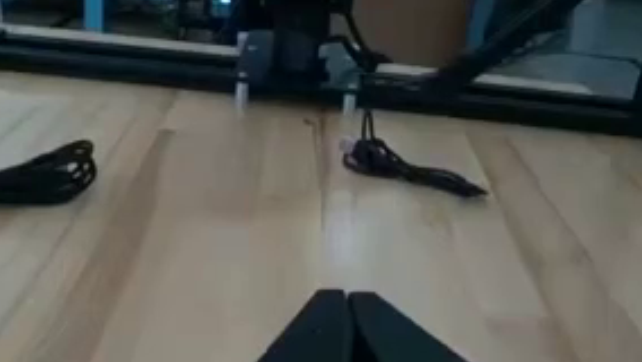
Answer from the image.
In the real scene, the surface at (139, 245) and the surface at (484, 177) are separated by 12.1 inches, point to point.
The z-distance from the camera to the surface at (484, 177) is 24.6 inches.
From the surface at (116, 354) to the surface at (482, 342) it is 7.7 inches.
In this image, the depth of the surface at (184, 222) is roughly 19.0 inches.
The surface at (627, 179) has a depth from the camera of 25.9 inches.
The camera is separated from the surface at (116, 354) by 13.8 inches.
